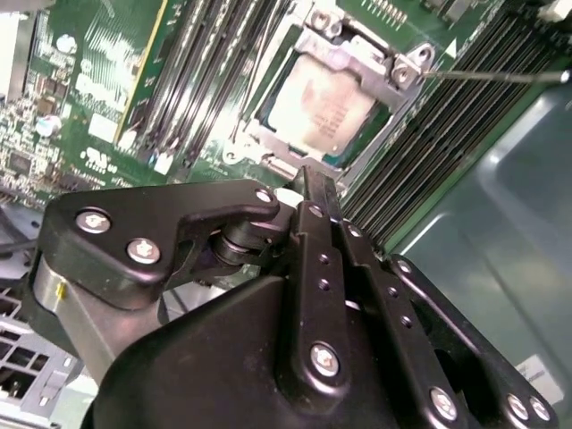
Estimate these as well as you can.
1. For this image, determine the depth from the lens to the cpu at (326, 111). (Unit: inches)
About 6.9 inches
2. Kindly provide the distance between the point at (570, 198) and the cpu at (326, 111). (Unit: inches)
About 4.4 inches
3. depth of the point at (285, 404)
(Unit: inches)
About 2.4 inches
